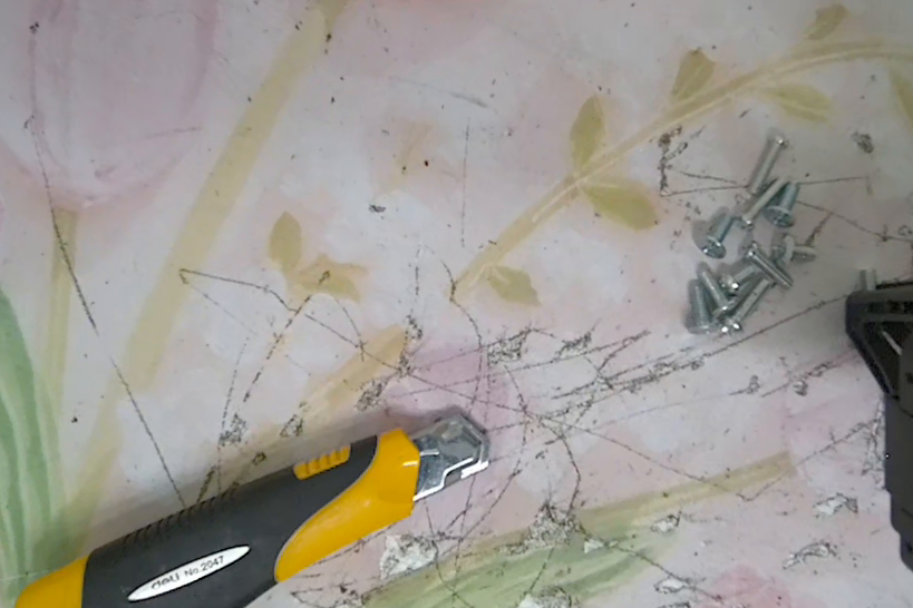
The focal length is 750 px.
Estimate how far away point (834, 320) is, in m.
0.286
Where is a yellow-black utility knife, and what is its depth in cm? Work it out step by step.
Pixel: (149, 590)
Endpoints: (226, 493), (268, 589)
Span in pixels = sqrt((268 - 226)**2 + (589 - 493)**2) = 105 px
Actual span ~ 3.2 cm
Depth = focal length * actual span / span in pixels = 750 * 3.2 / 105 = 22.9 cm
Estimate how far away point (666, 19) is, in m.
0.282
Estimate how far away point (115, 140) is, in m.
0.260
